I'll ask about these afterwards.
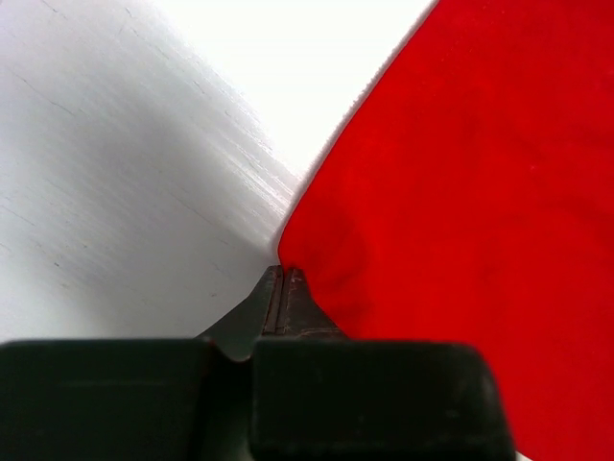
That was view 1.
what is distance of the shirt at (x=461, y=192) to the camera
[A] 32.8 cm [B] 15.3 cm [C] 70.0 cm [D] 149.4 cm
B
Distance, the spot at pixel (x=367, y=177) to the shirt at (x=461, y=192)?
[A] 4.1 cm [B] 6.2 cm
A
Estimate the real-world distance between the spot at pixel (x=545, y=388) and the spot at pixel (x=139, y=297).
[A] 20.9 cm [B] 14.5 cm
A
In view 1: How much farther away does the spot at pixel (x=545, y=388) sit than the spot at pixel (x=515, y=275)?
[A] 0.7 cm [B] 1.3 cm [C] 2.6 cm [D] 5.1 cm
C
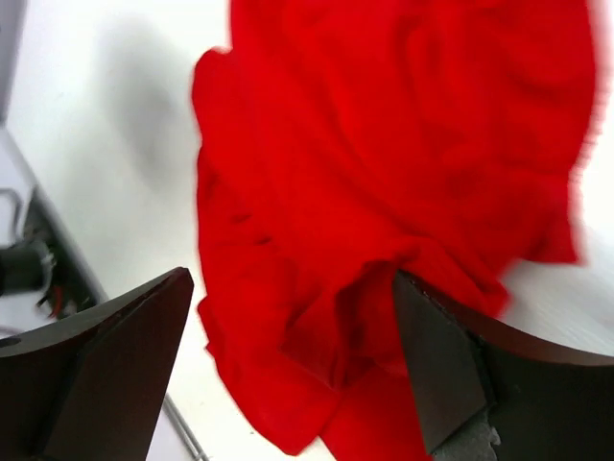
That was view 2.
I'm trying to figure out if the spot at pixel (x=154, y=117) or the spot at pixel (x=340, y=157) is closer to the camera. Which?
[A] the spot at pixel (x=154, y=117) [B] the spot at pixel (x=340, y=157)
B
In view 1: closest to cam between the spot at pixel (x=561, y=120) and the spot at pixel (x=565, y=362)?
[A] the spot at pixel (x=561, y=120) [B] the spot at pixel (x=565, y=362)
A
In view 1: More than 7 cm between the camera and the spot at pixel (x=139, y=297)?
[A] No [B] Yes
B
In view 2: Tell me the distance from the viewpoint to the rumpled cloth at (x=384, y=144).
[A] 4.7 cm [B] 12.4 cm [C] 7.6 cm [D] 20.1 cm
D
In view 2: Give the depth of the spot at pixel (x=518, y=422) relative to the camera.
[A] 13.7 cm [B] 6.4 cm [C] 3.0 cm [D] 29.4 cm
B
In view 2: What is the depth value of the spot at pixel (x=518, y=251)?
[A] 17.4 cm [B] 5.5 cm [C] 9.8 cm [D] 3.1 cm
A
